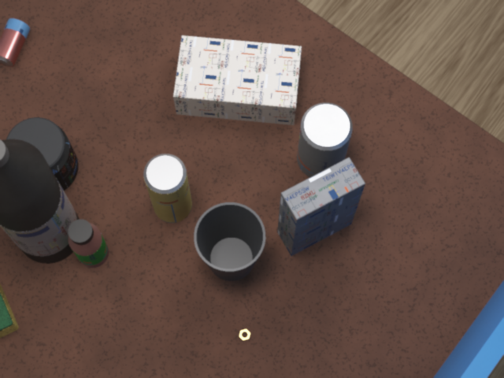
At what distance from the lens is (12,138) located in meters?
1.26

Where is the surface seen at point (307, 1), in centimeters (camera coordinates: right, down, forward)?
(13.4, -45.2, 234.1)

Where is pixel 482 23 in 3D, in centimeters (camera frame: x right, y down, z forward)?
(55.2, -39.7, 232.3)

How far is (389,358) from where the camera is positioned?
126.1 cm

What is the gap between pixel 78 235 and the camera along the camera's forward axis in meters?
1.20

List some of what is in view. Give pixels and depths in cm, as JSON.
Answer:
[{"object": "can", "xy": [168, 187], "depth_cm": 119.4}]

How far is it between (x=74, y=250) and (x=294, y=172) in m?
0.32

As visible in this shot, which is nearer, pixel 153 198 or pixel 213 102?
pixel 153 198

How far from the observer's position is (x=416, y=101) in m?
1.38

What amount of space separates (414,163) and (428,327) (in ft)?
0.75

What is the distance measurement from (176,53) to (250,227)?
0.31 meters

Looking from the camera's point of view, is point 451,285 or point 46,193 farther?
point 451,285

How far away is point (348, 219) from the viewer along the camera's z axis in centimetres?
128.2

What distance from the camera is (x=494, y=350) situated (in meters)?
0.94

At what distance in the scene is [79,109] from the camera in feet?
4.50

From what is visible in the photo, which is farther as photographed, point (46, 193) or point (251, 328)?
point (251, 328)

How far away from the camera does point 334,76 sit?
138.9cm

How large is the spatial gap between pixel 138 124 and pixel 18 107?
0.17 m
